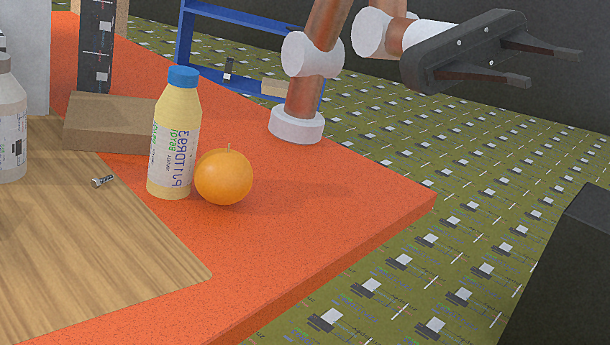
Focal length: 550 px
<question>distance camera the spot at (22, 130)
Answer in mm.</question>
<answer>531 mm</answer>
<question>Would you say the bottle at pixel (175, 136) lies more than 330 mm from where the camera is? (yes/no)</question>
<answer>yes</answer>
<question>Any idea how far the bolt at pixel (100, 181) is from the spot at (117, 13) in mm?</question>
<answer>1714 mm</answer>
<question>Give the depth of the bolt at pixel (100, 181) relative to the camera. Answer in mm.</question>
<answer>567 mm</answer>
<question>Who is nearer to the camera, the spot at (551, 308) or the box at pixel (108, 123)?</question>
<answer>the box at pixel (108, 123)</answer>
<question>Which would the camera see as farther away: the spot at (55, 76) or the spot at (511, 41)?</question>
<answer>the spot at (55, 76)</answer>
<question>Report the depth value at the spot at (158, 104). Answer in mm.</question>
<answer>544 mm</answer>
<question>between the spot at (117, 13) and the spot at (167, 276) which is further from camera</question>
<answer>the spot at (117, 13)</answer>
